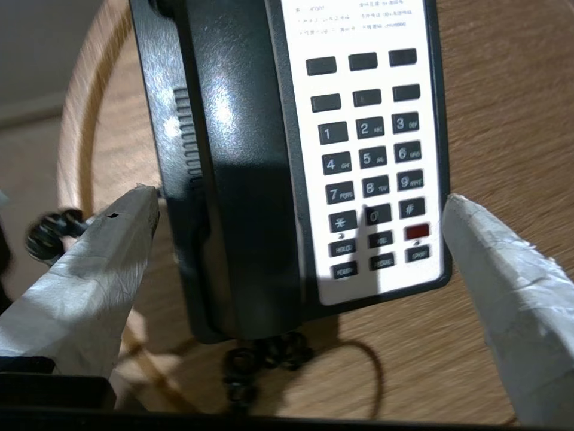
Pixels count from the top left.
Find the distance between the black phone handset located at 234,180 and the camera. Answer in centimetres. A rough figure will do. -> Approximately 15 centimetres.
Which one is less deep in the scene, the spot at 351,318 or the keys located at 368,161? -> The closer one is the keys located at 368,161.
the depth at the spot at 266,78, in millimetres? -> Maybe 144 millimetres.
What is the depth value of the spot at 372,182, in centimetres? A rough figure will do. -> It's roughly 20 centimetres from the lens.
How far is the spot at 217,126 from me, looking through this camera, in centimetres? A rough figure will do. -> I'd say 14 centimetres.
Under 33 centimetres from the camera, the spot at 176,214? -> yes
